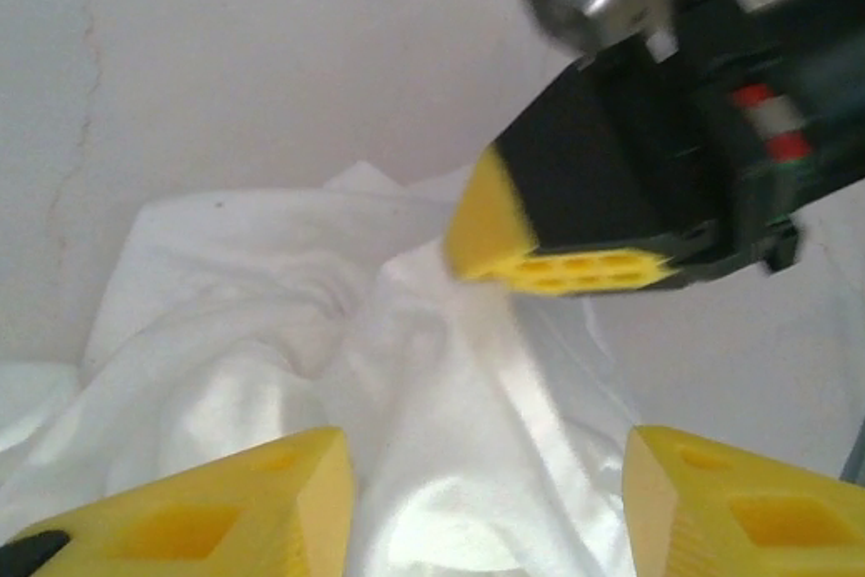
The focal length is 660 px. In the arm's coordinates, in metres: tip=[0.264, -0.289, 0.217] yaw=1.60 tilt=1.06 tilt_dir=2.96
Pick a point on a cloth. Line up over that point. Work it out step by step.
Cloth: pixel (267, 316)
Where the gripper would land: (360, 541)
Error right in the picture ≈ -0.033 m
Error up in the picture ≈ 0.080 m
Picture right, in the arm's axes = (cos(yaw), sin(yaw)) = (cos(1.60), sin(1.60)) = (-0.029, 1.000)
Picture up, in the arm's axes = (-sin(yaw), cos(yaw)) = (-1.000, -0.029)
Move = error right * picture right + error up * picture up = -0.033 * (-0.029, 1.000) + 0.080 * (-1.000, -0.029) = (-0.079, -0.035) m
New position = tip + move = (0.264, -0.289) + (-0.079, -0.035) = (0.185, -0.324) m
Length of the move = sqrt((-0.079)^2 + (-0.035)^2) = 0.086 m
Already lined up (within 0.02 m)? 0.086 >= 0.02, so no
